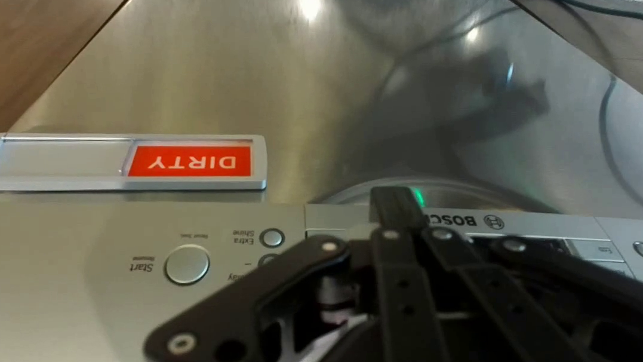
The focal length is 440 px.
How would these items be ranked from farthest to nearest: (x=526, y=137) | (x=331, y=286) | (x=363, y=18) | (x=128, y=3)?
(x=363, y=18)
(x=128, y=3)
(x=526, y=137)
(x=331, y=286)

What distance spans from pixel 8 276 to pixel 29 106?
0.627 feet

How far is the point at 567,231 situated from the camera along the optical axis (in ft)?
0.86

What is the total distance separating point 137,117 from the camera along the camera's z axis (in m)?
0.33

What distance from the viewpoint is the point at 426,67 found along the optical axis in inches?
19.06

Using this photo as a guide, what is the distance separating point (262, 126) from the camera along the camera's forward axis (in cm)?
34.2

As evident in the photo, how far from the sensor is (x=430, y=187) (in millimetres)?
305

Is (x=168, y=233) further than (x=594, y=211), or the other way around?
(x=594, y=211)

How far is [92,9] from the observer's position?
517 mm

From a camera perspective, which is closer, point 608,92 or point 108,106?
point 108,106

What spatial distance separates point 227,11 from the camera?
1.840ft

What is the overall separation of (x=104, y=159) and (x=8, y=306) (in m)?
0.10

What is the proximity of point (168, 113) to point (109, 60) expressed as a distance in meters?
0.12

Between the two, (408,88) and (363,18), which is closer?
(408,88)

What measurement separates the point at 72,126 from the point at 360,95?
23.9cm

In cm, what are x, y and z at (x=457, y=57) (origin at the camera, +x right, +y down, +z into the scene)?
(16.1, -14.7, 52.4)

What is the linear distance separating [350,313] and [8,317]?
163 mm

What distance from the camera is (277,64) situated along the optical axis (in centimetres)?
44.2

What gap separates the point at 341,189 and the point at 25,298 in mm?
181

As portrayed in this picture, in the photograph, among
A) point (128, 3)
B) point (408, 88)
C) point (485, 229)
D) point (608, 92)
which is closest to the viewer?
point (485, 229)

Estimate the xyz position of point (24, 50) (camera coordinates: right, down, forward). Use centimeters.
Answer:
(-28.9, -12.7, 41.7)

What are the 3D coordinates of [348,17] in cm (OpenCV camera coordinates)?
(3.7, -22.5, 60.1)

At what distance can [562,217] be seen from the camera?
273 millimetres
